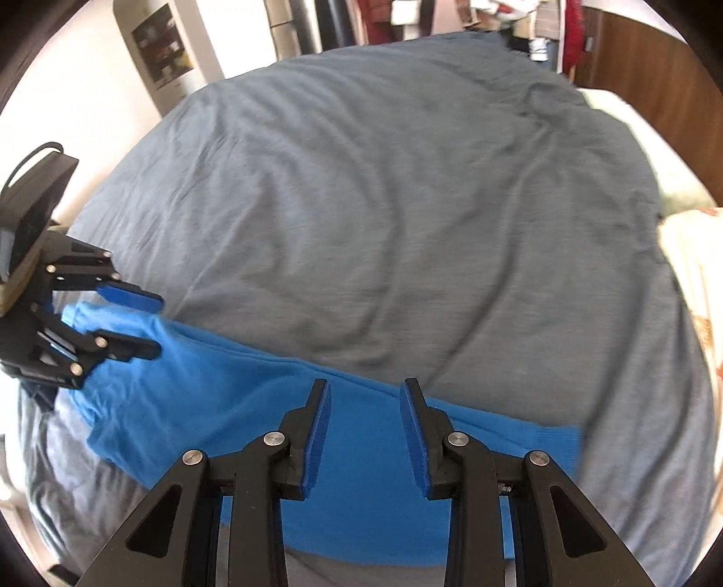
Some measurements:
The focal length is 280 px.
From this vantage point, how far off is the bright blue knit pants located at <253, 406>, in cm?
19.5 cm
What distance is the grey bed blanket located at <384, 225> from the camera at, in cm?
26.8 cm
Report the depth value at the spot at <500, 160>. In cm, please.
28.9 cm
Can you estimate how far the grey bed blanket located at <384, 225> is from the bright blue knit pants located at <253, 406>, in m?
0.203 m
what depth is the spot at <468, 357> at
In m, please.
0.189 m
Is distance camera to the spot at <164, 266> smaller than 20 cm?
No
